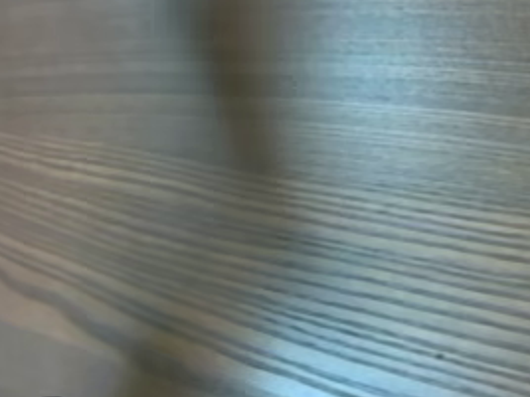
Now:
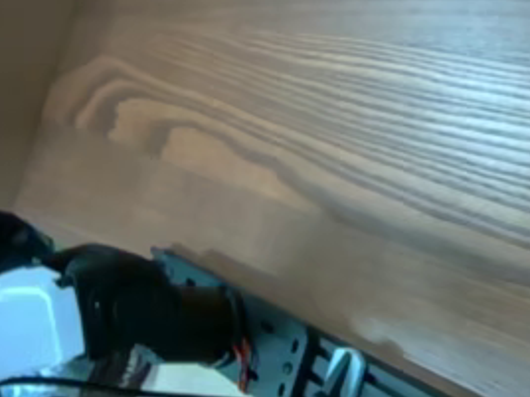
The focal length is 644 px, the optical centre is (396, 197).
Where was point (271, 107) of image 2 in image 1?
[34, 230]
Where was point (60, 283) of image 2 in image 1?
moved
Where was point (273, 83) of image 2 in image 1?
[28, 200]
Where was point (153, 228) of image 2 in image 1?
out of view
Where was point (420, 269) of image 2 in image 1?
out of view
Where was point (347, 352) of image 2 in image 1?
out of view
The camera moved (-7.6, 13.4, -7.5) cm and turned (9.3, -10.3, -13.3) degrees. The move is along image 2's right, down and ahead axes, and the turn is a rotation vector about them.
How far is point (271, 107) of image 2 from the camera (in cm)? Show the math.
In image 1: (34, 230)
Lens distortion: small
Without the rotation = (34, 230) rotated by (-9.3, 10.3, 13.3) degrees = (160, 263)
Disparity in y = 263 - 107 = 156 px
Pixels from centre = 263 - 197 = 66 px
Depth = (focal length × move down - pixels from centre × move ahead) / disparity = (644 × 13.4 - 66 × (-7.5)) / 156 = (8629.6 - (-495)) / 156 = 9124.6 / 156 = 58.5 cm
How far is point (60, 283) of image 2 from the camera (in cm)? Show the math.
In image 1: it moved, so can't triangulate
Depth ≈ 40.0 cm
